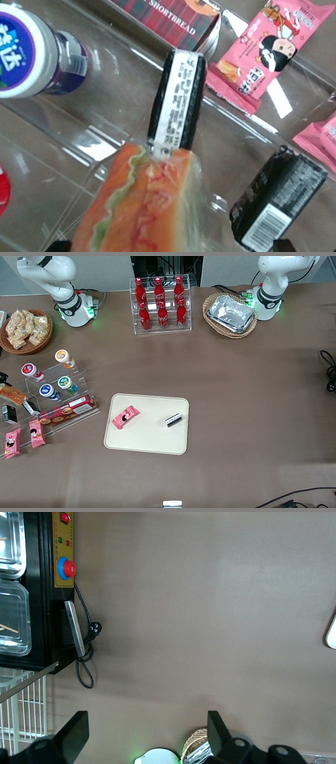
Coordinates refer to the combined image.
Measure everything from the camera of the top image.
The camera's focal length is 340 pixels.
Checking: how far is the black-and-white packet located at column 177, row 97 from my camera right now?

22.1 centimetres

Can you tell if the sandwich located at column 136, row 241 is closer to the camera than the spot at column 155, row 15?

yep

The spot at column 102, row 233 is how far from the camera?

14.7 centimetres

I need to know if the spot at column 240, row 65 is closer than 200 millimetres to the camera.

nope

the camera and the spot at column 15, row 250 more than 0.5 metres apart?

nope

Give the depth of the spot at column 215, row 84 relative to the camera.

30.4 centimetres

